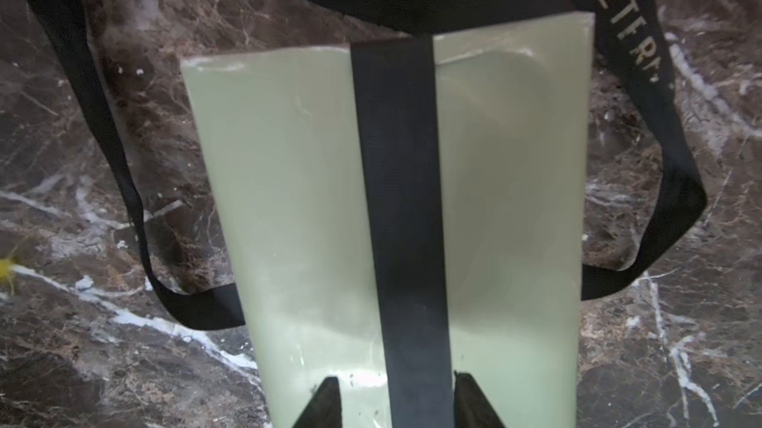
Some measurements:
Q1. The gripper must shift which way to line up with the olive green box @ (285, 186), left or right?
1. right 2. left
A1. 2

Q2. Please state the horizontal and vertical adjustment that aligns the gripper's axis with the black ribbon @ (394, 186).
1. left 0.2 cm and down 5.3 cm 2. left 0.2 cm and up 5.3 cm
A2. 2

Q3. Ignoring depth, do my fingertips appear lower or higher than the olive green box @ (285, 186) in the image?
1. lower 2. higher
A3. 1

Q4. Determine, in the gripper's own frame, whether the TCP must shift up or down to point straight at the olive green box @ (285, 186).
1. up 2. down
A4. 1

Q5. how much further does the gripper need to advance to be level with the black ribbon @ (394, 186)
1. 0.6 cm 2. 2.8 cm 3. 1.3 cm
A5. 2

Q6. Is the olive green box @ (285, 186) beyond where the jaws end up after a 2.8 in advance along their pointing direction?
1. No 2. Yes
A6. 1

